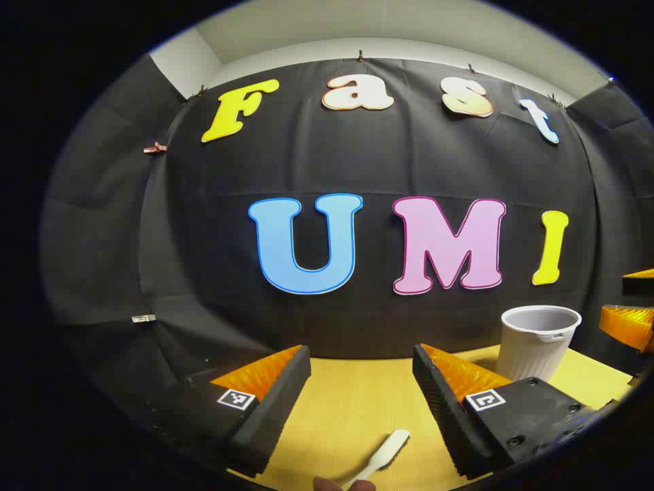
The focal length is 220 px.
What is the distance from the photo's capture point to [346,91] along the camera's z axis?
1.649 feet

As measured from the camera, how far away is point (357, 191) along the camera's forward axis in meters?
0.486

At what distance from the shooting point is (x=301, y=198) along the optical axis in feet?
1.642

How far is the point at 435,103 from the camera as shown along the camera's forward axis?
0.468 m

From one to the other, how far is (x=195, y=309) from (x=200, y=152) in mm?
538

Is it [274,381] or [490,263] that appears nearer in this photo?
[274,381]

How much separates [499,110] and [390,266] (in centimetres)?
74.9

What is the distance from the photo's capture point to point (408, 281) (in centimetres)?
47.7

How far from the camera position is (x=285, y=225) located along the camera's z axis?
502 mm

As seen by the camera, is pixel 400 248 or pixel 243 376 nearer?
pixel 243 376

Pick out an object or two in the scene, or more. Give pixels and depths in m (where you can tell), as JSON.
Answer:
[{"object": "yellow desktop", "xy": [345, 402], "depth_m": 0.397}, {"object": "white ribbed garbage bin", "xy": [538, 341]}, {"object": "small white broom", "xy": [381, 452]}]

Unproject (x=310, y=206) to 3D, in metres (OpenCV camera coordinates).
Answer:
(-0.040, -0.103, 0.498)

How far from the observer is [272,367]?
0.342 ft

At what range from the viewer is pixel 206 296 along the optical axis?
1.804 feet

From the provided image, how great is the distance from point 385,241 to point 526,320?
443mm

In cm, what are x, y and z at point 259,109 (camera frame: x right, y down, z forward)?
(-22.7, -47.5, 53.2)

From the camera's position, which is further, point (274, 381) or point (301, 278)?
point (301, 278)

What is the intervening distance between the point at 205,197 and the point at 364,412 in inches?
28.97
